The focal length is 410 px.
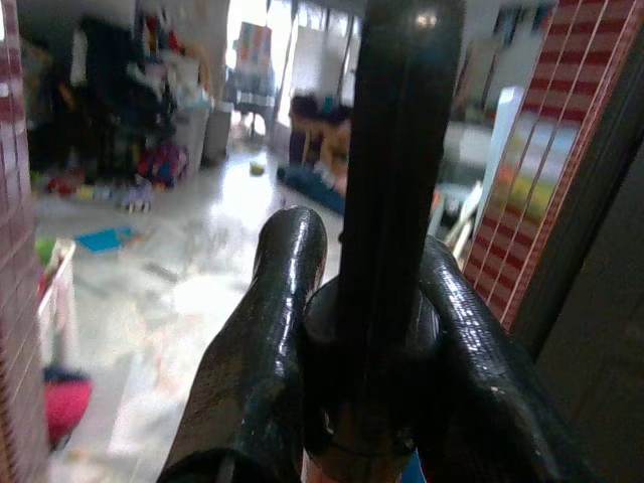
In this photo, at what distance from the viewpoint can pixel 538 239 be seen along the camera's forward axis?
776mm

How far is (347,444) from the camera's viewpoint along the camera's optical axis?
6.9cm

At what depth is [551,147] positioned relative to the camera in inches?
29.84

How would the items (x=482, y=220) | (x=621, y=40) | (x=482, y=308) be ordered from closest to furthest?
(x=482, y=308) < (x=621, y=40) < (x=482, y=220)

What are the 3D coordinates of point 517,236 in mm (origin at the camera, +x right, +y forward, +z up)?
(383, 816, 8)

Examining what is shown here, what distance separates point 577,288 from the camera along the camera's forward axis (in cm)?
82.5

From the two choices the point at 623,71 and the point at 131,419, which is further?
the point at 131,419

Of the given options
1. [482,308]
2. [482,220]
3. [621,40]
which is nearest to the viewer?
[482,308]

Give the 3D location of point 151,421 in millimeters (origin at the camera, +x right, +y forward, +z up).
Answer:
(-454, 1068, -470)

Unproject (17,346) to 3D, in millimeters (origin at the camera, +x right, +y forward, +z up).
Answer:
(-388, 516, -133)

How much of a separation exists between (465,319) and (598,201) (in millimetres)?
838

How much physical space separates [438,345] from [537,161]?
2.739 feet

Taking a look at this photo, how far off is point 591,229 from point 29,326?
954 millimetres

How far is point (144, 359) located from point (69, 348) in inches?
8.46

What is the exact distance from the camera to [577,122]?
72.0 centimetres

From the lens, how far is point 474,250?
36.50 inches

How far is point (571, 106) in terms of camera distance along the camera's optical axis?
0.730 m

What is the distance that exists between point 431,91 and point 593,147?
2.646 feet

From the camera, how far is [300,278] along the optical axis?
7.6 centimetres

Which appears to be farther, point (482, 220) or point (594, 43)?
point (482, 220)

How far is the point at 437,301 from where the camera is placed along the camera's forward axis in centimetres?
7.1

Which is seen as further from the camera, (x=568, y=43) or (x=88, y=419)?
(x=88, y=419)

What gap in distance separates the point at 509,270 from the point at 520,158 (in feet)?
0.738
